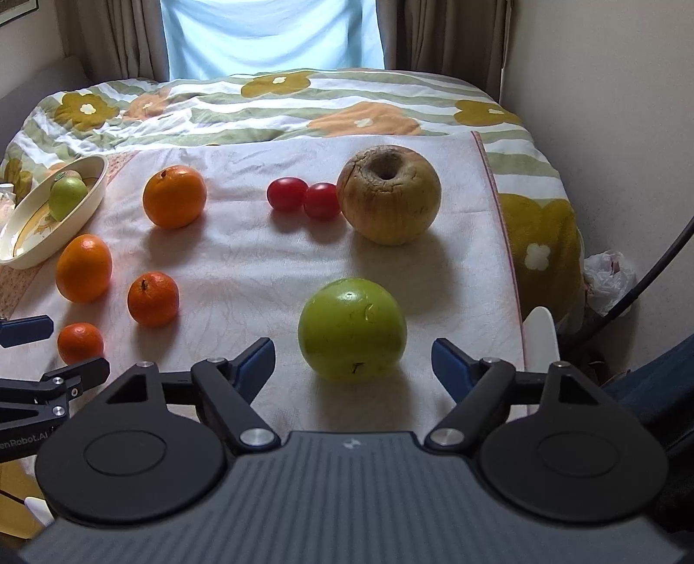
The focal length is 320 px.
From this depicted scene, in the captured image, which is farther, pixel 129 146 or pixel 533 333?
pixel 129 146

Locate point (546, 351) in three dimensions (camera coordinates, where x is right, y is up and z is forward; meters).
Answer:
(0.101, -0.043, 0.140)

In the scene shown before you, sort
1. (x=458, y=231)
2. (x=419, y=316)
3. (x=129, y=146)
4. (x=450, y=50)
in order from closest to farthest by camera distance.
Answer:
(x=419, y=316) < (x=458, y=231) < (x=129, y=146) < (x=450, y=50)

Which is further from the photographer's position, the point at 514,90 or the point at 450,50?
the point at 450,50

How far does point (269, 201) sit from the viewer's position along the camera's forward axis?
0.857ft

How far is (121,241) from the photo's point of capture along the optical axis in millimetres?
248

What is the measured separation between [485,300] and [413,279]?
0.050m

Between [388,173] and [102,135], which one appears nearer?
[388,173]

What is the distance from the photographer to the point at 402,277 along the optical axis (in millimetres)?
215

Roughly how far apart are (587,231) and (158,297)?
2.994 ft

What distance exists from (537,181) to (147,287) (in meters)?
0.643

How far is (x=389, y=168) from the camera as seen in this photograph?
208 millimetres

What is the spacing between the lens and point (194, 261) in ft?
0.751

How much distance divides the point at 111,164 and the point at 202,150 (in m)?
0.165

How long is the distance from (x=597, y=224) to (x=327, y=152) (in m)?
0.724

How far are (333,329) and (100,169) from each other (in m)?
0.391

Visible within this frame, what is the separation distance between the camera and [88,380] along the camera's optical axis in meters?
0.116

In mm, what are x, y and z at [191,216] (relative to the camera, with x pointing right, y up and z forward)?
(-133, 43, 246)

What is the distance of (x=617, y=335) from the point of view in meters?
0.536

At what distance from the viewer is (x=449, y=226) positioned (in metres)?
0.243

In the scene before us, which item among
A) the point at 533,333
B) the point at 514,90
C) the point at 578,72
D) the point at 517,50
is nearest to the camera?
the point at 533,333

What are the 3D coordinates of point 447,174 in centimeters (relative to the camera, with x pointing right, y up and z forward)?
(9.3, 8.9, 29.1)

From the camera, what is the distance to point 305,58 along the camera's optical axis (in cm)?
130.9
